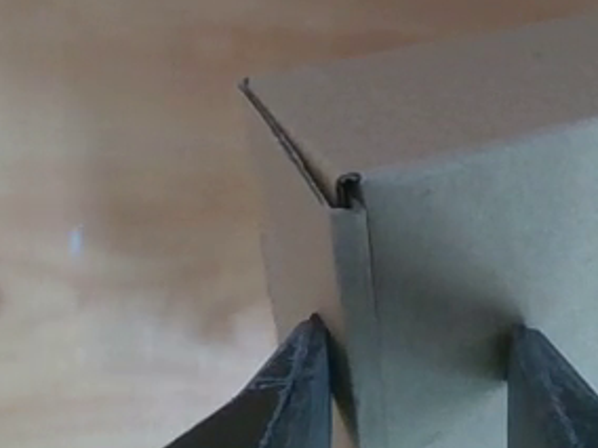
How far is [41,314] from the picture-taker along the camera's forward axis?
224 mm

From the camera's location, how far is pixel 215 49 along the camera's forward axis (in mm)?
220

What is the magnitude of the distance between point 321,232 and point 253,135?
0.105ft

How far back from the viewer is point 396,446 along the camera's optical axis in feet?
0.48

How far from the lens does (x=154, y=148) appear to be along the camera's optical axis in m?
0.22

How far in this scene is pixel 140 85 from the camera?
0.22 meters

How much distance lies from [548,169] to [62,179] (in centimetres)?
12.3

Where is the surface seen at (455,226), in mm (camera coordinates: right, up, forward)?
(23, 0, 131)

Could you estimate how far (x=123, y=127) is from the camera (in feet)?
0.72

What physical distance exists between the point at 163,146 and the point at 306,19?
46 mm

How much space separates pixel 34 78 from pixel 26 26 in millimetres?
11

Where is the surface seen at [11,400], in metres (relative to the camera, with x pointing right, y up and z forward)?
(-0.067, -0.042, 0.226)

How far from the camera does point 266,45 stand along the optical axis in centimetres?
22.4

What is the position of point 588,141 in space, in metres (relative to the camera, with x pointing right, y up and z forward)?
(0.044, 0.012, 0.132)

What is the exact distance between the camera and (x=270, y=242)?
0.16m

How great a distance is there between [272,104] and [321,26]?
0.08 metres

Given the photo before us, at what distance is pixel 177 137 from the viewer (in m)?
0.22
